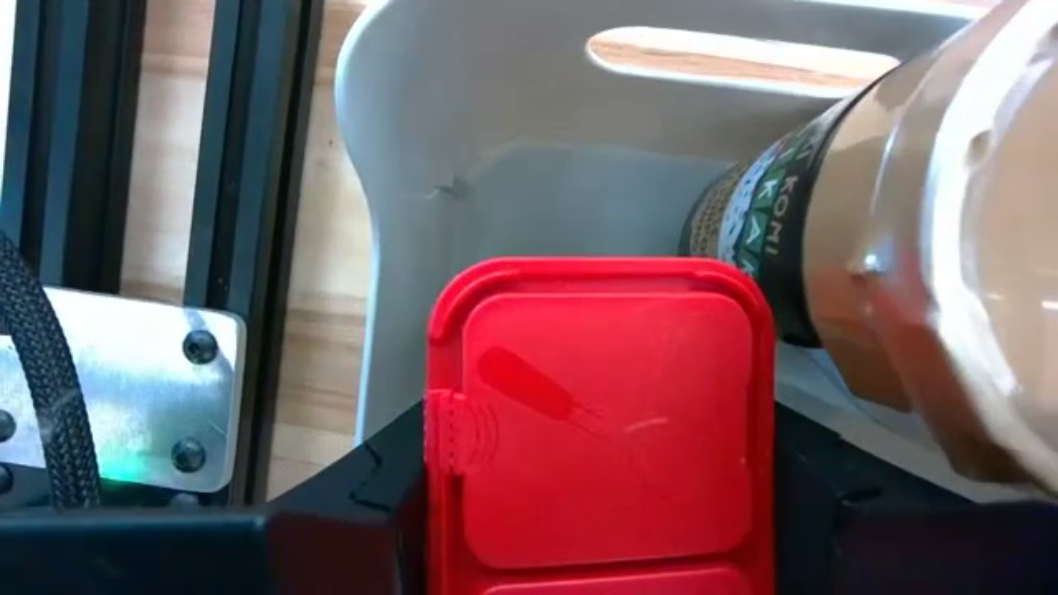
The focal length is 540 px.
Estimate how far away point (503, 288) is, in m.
0.070
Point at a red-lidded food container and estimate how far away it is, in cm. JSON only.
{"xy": [600, 387], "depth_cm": 6.9}
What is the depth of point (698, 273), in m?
0.071
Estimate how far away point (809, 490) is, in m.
0.067
